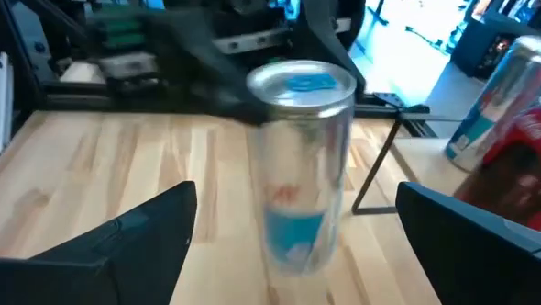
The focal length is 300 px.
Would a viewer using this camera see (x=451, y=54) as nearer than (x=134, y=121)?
No

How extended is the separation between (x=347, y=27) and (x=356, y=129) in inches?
16.50

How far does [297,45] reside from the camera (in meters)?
0.19

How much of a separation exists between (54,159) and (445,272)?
534 millimetres

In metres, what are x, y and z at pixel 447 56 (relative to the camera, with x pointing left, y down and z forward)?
(-2.097, -1.136, 3.450)

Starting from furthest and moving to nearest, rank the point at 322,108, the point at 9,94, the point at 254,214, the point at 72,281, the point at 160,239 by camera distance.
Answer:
the point at 9,94 → the point at 254,214 → the point at 322,108 → the point at 160,239 → the point at 72,281

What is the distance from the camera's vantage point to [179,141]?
1.731 ft

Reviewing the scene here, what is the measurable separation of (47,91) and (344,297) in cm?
61.8

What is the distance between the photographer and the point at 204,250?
37.9 centimetres

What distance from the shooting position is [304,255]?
0.19m

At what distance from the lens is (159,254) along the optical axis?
0.259 feet

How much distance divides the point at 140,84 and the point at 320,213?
0.13 meters

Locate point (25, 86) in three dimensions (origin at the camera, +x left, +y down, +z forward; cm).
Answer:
(41.1, -11.0, 50.0)

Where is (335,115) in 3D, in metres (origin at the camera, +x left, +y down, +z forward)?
(-0.029, -0.017, 0.132)

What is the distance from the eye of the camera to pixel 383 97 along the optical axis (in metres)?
0.69

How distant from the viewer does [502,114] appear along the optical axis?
279 mm

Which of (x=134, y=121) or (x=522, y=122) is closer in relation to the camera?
(x=522, y=122)

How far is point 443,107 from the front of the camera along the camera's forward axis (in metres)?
2.51

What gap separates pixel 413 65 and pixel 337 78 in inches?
135.24

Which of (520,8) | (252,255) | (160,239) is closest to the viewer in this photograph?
(160,239)

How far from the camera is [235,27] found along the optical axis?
0.615 feet

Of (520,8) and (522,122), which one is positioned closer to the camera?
(522,122)

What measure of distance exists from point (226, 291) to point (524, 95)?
0.36 metres
